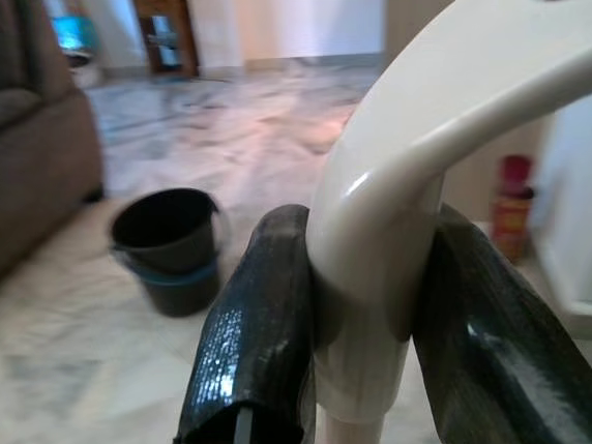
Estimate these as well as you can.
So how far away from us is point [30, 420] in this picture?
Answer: 93.3 cm
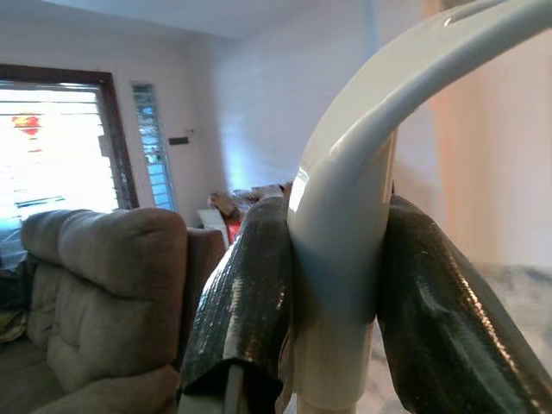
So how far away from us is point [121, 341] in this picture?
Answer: 83.0 cm
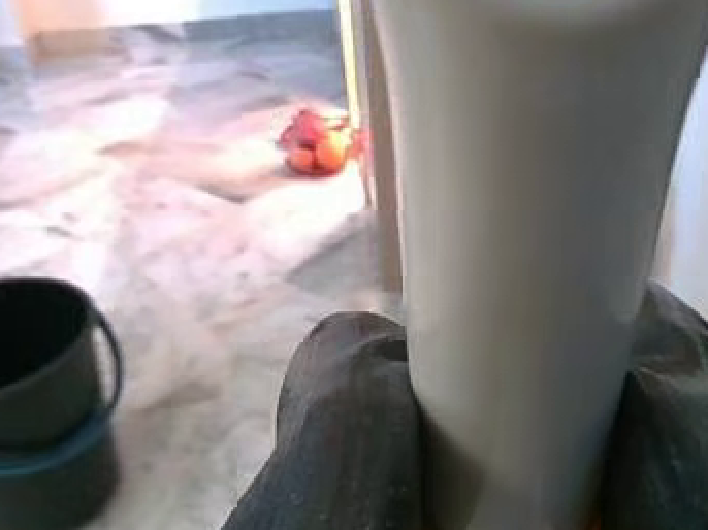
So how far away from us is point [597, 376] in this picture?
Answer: 7.1 cm
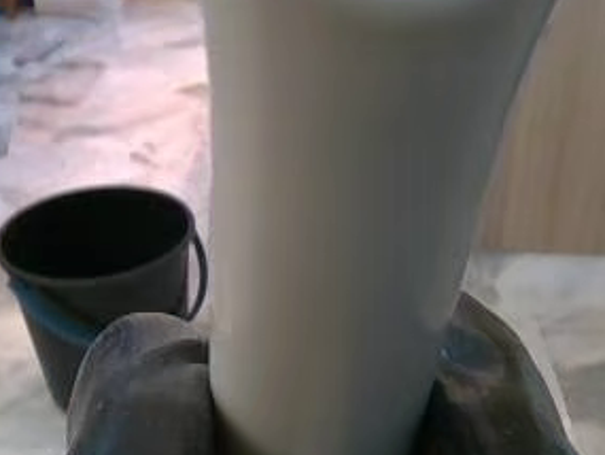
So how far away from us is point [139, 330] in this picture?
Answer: 9.7 cm
